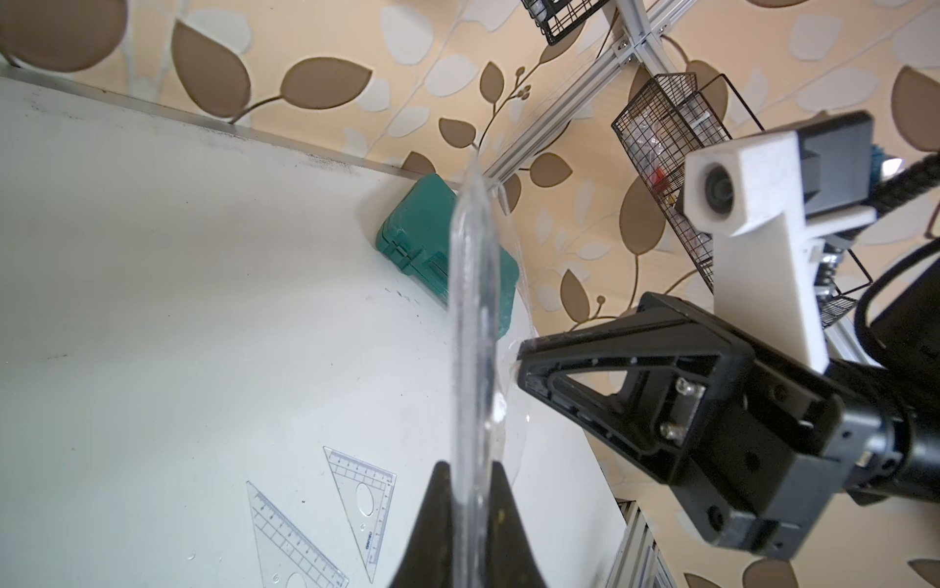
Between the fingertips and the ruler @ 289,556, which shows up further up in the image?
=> In the image, the fingertips appear further up.
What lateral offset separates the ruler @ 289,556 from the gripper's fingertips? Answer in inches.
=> For the fingers to line up with the ruler @ 289,556, the hand should shift 5.6 in to the left.
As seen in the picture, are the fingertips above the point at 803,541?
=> Yes.
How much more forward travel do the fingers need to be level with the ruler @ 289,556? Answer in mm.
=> Projected onto the approach axis, the distance from the fingertips to the ruler @ 289,556 comes to 80 mm.
